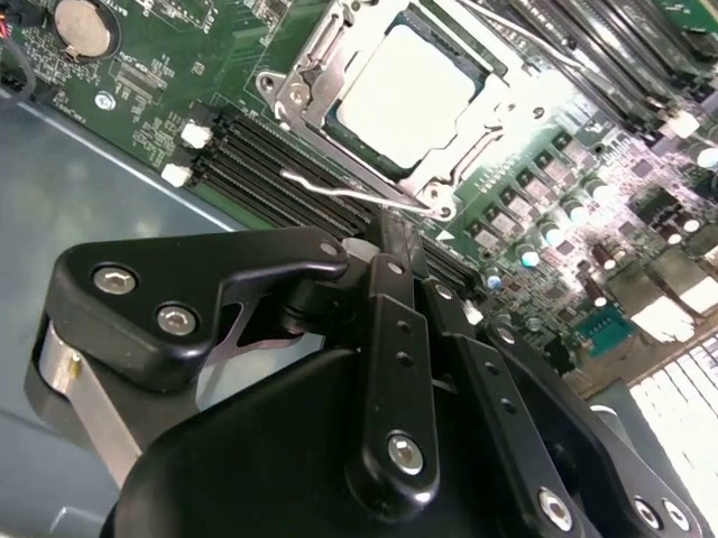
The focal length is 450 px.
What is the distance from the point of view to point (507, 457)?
6.9 cm

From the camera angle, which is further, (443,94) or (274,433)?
(443,94)

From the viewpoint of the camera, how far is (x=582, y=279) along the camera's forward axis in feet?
0.723

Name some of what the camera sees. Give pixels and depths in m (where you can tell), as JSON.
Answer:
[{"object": "metal socket bracket", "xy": [307, 90], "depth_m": 0.172}, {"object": "thin wire socket lever", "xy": [349, 193]}]

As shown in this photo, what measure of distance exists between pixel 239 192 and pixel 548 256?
0.487 ft

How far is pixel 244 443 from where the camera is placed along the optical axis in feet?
0.198

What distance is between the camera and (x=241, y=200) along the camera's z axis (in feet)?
0.668

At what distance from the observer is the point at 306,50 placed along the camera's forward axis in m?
0.165

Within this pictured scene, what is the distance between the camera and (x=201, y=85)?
0.589 ft

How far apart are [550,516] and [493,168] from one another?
15.4 centimetres

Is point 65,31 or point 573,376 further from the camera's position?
point 573,376

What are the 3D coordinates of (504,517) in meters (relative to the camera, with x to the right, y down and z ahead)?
(0.021, 0.036, 0.064)

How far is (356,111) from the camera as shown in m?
0.174

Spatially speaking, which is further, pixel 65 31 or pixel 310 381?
pixel 65 31

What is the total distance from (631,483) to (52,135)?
22.2cm

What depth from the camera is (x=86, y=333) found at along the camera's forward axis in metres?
0.069

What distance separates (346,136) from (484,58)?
0.197 feet

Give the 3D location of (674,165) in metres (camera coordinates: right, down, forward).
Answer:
(0.135, -0.043, 0.187)
